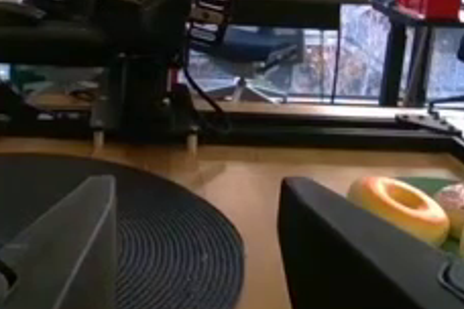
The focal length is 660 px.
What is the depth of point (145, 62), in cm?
75.7
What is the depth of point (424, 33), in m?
2.670
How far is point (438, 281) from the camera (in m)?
0.069
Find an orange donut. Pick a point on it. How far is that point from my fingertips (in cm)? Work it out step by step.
Where the fingertips would meet: at (210, 203), depth ≈ 10.9 cm
Orange donut: at (385, 196), depth ≈ 53.4 cm
Forward = object depth - fingertip depth = 53.4 - 10.9 = 42.5 cm
Right of the fingertips ≈ 18.3 cm
Down from the fingertips ≈ 6.7 cm
Total distance = √(forward² + right² + down²) = √(42.5² + 18.3² + 6.7²) = 46.8 cm
